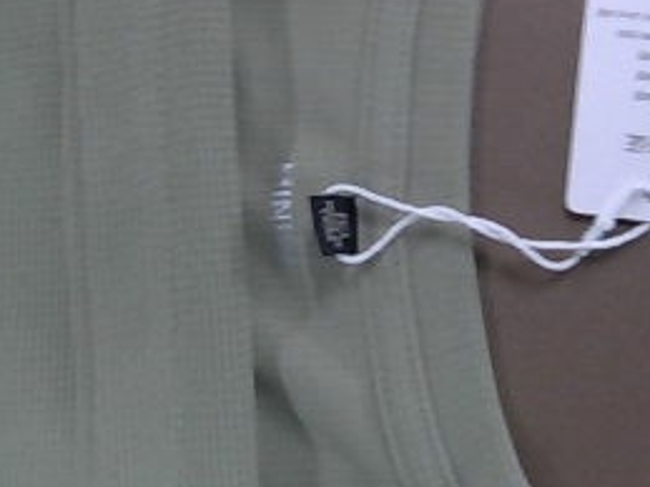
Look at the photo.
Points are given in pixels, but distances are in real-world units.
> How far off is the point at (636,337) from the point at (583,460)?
approx. 1.2 inches
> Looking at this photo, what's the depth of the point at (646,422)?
approx. 10.2 inches
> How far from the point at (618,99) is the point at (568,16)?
approx. 0.9 inches
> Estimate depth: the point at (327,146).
approx. 10.6 inches
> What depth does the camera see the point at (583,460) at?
approx. 10.3 inches
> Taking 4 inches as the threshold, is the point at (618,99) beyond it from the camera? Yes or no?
yes
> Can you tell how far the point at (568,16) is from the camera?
approx. 10.5 inches
